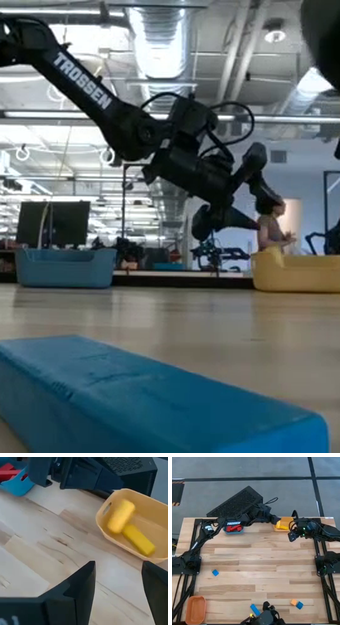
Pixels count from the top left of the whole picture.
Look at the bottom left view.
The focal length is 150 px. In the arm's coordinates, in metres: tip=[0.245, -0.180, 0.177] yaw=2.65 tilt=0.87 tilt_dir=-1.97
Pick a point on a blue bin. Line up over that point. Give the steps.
Blue bin: pixel (14, 485)
Going straight down, the gripper lands at: (121, 601)
Offset right in the picture ≈ -0.244 m
Offset up in the picture ≈ 0.262 m
Picture right, in the arm's axes = (cos(yaw), sin(yaw)) = (cos(2.65), sin(2.65)) = (-0.882, 0.472)
Picture up, in the arm's axes = (-sin(yaw), cos(yaw)) = (-0.472, -0.882)
Move = offset right × picture right + offset up × picture up = -0.244 × (-0.882, 0.472) + 0.262 × (-0.472, -0.882) = (0.092, -0.346) m
Goal = tip + move = (0.245, -0.180) + (0.092, -0.346) = (0.337, -0.526) m
Distance to move = √(0.092² + (-0.346)²) = 0.358 m
Already lined up (within 0.02 m)? 0.358 ≥ 0.02, so no
